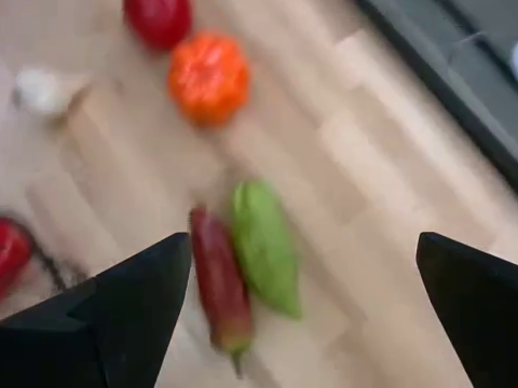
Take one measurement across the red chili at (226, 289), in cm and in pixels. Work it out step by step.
Actual size ≈ 3.8 cm
Endpoints: (199, 295), (244, 286)
Size in the image = √((244 − 199)² + (295 − 286)²) = 46 px
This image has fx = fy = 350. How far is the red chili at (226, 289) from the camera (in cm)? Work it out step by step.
Depth = focal length × actual size / size in the image = 350 × 3.8 / 46 = 28.9 cm
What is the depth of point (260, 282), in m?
0.28
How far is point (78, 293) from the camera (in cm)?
6.7
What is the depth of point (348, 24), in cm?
41.1
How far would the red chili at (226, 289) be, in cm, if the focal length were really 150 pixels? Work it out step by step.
Depth = focal length × actual size / size in the image = 150 × 3.8 / 46 = 12.4 cm
